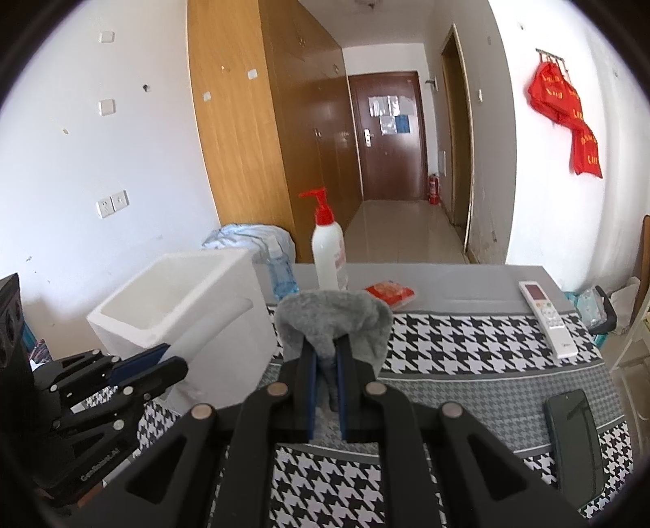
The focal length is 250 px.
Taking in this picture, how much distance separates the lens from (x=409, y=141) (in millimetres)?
3073

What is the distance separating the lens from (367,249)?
90.76 inches

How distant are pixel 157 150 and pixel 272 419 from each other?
5.047 feet

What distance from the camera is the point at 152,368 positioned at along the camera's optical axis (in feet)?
0.424

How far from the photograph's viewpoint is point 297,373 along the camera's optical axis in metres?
0.086

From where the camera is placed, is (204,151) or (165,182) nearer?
(165,182)

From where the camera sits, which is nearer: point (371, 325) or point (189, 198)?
point (371, 325)

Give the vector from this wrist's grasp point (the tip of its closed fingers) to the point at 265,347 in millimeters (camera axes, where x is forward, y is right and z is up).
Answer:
(193, -83, -60)

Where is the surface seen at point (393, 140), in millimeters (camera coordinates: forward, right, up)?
(3133, 993, 1976)

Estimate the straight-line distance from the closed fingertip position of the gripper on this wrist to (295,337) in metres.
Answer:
0.025

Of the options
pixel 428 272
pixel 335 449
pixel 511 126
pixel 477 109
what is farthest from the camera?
pixel 477 109

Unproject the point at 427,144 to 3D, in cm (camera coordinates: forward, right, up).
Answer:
(301.9, 147.0, 190.9)

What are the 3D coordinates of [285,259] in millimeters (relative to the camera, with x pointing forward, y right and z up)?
(437, -71, 30)

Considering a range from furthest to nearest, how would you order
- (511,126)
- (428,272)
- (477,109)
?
1. (477,109)
2. (511,126)
3. (428,272)

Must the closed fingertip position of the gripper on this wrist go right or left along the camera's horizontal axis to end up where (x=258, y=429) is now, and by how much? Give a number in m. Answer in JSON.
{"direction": "left", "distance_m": 0.020}

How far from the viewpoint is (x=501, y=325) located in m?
0.315

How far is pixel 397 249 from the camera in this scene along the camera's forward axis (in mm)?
2218

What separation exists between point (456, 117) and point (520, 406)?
8.684 ft

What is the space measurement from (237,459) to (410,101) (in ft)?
12.744

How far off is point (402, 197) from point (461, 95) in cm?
195.9

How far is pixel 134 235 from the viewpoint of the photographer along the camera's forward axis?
0.991 meters

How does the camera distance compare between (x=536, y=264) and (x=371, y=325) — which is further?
(x=536, y=264)

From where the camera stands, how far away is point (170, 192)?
3.914ft

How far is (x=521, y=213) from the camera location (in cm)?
95.6

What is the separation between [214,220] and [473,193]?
6.484 ft

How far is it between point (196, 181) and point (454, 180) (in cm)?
242.4

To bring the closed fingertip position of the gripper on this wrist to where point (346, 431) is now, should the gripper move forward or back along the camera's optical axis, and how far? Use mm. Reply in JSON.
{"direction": "back", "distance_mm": 65}
